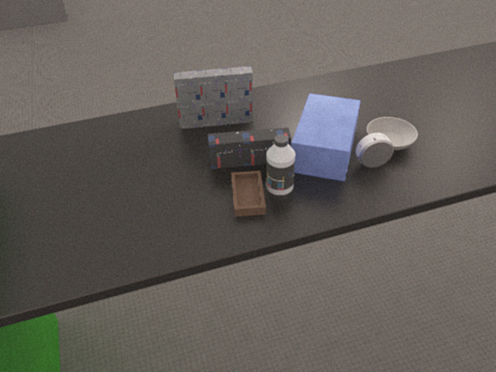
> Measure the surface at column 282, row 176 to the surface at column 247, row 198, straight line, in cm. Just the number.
10
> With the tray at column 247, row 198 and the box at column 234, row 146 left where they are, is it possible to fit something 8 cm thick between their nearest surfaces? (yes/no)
no
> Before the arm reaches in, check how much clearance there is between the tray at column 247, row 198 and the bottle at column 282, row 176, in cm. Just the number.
1
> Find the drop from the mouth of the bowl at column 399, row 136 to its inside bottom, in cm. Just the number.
3
